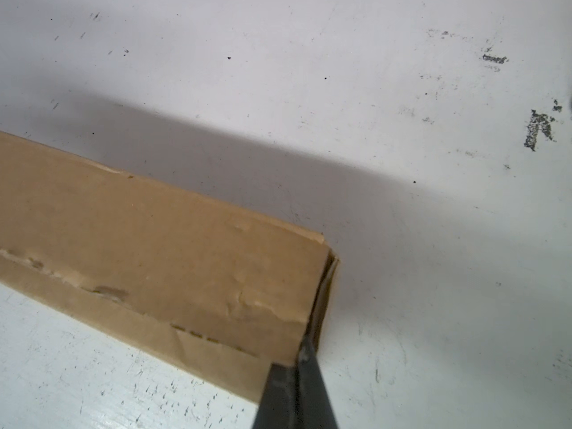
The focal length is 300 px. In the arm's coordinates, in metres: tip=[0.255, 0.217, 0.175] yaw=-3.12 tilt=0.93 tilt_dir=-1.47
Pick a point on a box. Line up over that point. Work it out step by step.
Box: at (193, 277)
Going straight down, the gripper lands at: (311, 344)
Error right in the image: about -0.031 m
Error up in the image: about 0.021 m
Image right, in the arm's axes = (cos(yaw), sin(yaw)) = (cos(-3.12), sin(-3.12)) = (-1.000, -0.022)
Image up, in the arm's axes = (-sin(yaw), cos(yaw)) = (0.022, -1.000)
Move = error right * image right + error up * image up = -0.031 * (-1.000, -0.022) + 0.021 * (0.022, -1.000) = (0.031, -0.020) m
Goal = tip + move = (0.255, 0.217) + (0.031, -0.020) = (0.286, 0.197) m
Length of the move = sqrt(0.031^2 + (-0.020)^2) = 0.037 m
Lined up before the move (within 0.02 m)? 0.037 >= 0.02, so no
